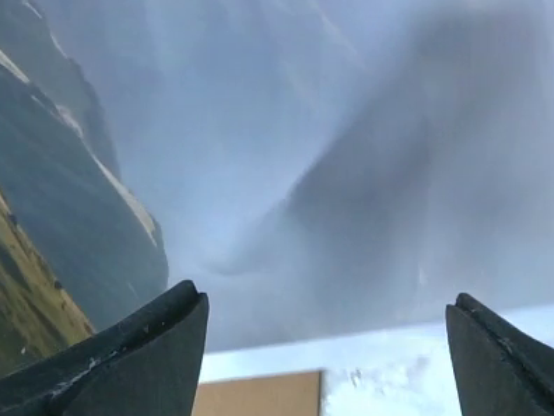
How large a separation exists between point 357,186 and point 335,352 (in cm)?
6.4

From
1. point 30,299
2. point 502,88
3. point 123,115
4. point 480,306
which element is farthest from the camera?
point 30,299

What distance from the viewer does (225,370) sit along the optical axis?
21.7 centimetres

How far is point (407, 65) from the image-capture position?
16.5 cm

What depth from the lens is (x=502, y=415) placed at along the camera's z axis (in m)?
0.091

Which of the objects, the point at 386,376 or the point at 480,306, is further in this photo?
the point at 386,376

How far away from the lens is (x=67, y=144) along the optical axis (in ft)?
0.685

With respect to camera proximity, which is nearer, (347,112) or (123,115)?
(347,112)

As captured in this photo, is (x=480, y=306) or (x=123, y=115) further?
(x=123, y=115)

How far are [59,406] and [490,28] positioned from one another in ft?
0.472

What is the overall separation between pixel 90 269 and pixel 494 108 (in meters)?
0.160

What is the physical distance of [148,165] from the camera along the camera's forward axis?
20.1 centimetres

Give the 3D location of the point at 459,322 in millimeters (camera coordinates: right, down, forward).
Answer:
(45, 28, 129)

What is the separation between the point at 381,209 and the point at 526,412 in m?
0.107

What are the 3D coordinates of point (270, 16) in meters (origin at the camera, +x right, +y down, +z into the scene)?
(-0.001, -0.059, 0.174)

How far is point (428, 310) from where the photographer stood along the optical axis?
18.6 cm

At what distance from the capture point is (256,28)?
17.6 cm

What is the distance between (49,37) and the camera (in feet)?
0.652

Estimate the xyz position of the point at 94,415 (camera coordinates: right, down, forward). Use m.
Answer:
(-0.028, 0.033, 0.088)

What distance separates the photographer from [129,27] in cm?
18.9

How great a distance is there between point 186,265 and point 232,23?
8.7 centimetres

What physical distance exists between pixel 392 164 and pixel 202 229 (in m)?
0.072

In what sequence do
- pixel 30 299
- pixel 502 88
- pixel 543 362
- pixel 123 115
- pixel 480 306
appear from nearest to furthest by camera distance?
pixel 543 362
pixel 480 306
pixel 502 88
pixel 123 115
pixel 30 299
